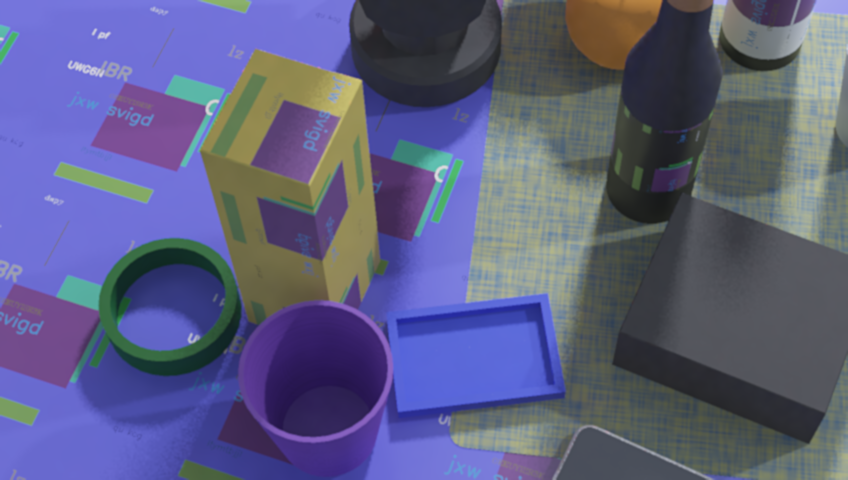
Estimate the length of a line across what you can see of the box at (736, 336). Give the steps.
Real size ≈ 12.2 cm
Opposite edges: (710, 403), (780, 229)
Apparent size = sqrt((780 - 710)^2 + (403 - 229)^2) = 188 px
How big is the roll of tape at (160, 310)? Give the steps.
Real size ≈ 9.0 cm
Opposite edges: (104, 329), (236, 285)
Apparent size = sqrt((236 - 104)^2 + (329 - 285)^2) = 139 px
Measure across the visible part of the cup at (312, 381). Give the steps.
Real size ≈ 10.2 cm
Opposite edges: (292, 462), (333, 302)
Apparent size = sqrt((333 - 292)^2 + (462 - 302)^2) = 165 px
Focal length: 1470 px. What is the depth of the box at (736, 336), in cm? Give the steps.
Depth = focal length * real size / apparent size = 1470 * 12.2 / 188 = 95.4 cm
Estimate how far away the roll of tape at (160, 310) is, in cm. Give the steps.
Depth = focal length * real size / apparent size = 1470 * 9.0 / 139 = 95.2 cm
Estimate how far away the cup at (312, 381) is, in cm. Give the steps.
Depth = focal length * real size / apparent size = 1470 * 10.2 / 165 = 90.9 cm
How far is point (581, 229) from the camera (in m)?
1.011
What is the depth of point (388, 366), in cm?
86.2
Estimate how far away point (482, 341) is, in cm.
96.8
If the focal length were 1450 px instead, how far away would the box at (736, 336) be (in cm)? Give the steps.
Depth = focal length * real size / apparent size = 1450 * 12.2 / 188 = 94.1 cm
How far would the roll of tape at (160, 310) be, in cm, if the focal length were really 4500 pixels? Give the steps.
Depth = focal length * real size / apparent size = 4500 * 9.0 / 139 = 291.4 cm
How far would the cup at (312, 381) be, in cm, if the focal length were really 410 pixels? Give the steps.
Depth = focal length * real size / apparent size = 410 * 10.2 / 165 = 25.3 cm
